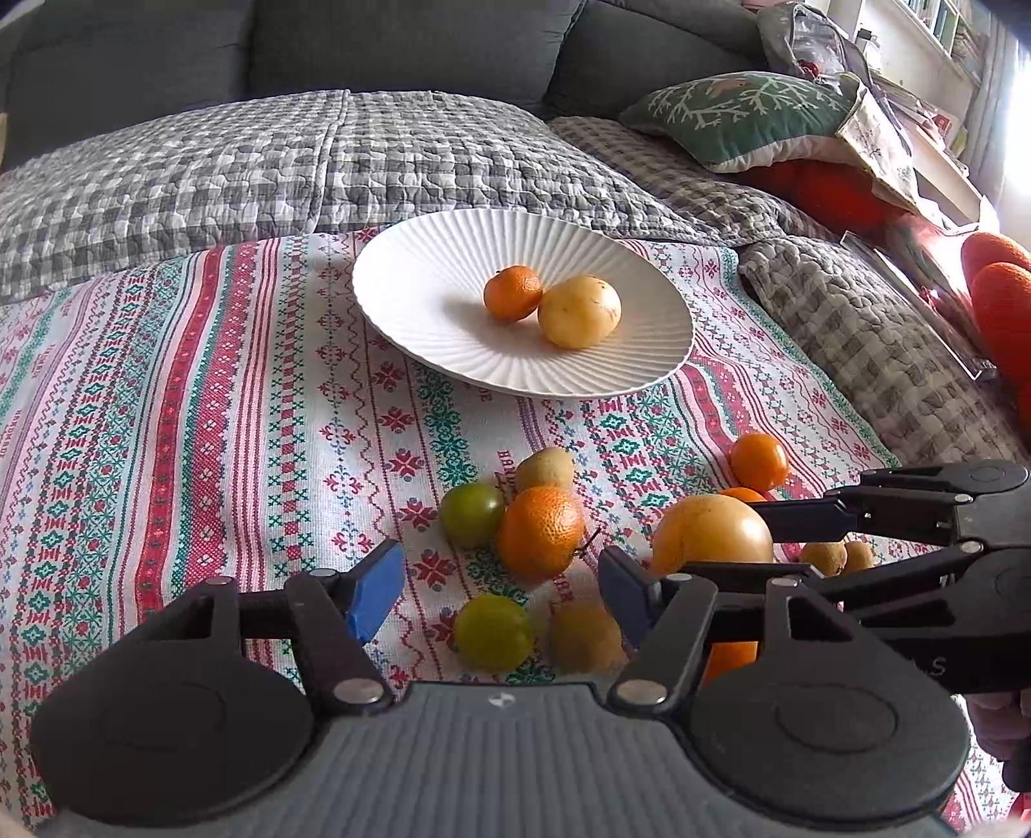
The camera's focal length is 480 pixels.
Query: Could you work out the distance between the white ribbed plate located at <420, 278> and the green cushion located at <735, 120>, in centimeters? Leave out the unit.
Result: 48.5
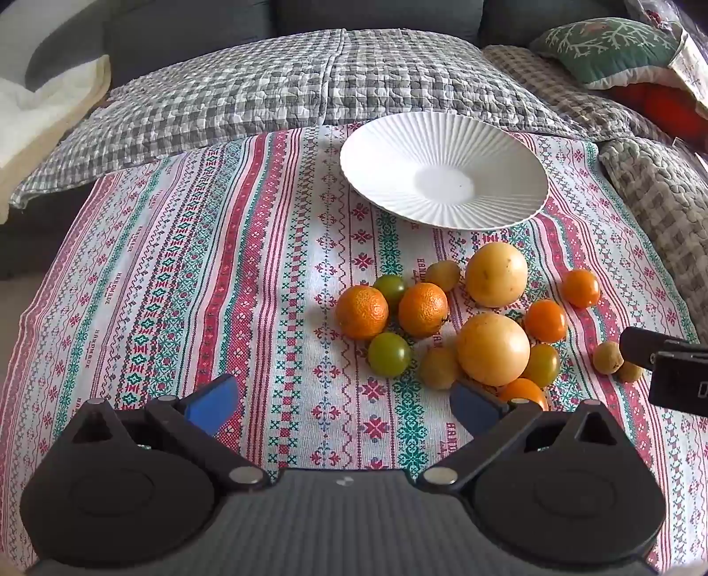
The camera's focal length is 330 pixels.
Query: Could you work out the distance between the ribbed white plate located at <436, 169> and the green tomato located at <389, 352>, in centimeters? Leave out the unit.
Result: 23.0
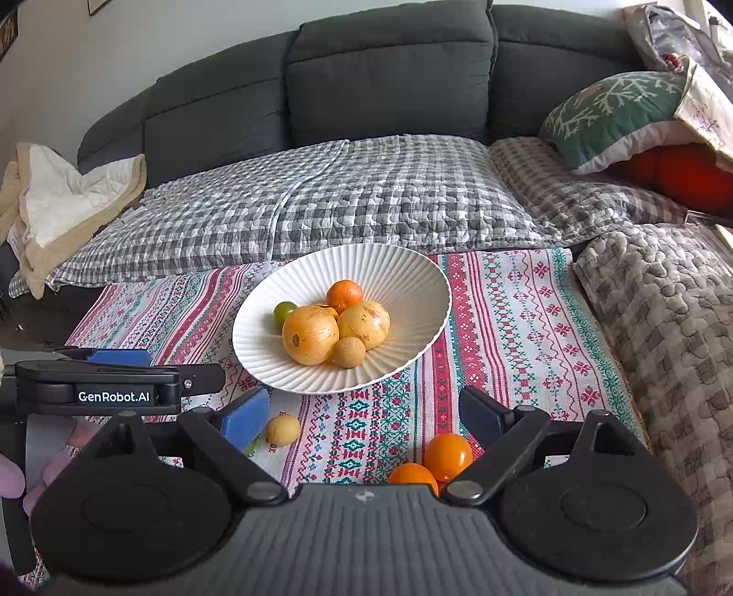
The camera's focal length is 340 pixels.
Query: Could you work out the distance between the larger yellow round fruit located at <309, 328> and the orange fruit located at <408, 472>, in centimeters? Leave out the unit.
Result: 13.9
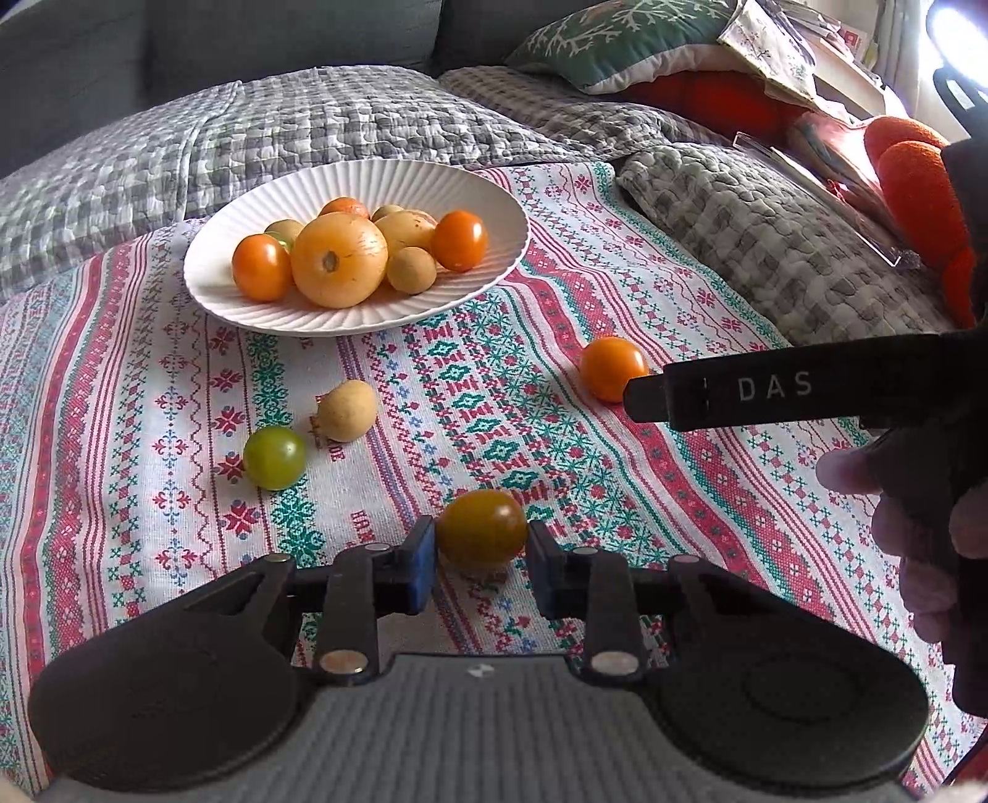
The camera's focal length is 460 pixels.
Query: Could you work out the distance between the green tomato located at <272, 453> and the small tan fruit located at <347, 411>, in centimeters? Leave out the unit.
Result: 3.7
